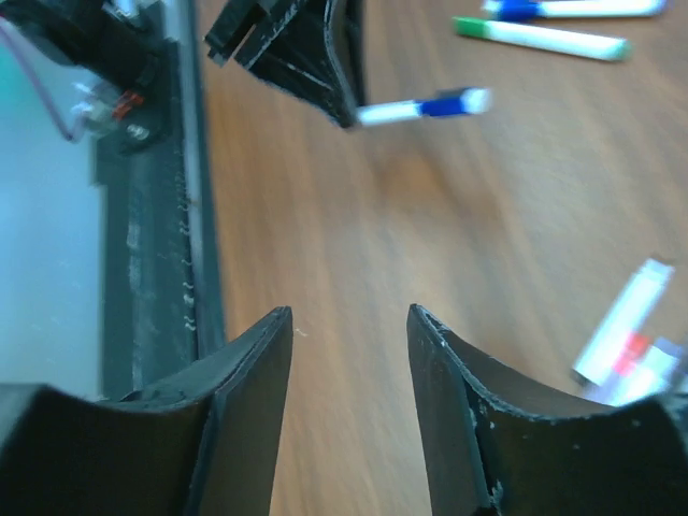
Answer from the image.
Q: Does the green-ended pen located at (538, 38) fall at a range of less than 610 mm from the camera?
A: Yes
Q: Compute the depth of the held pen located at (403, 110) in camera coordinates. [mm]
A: I'd say 237 mm.
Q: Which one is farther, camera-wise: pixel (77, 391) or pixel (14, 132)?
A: Pixel (14, 132), I'd say.
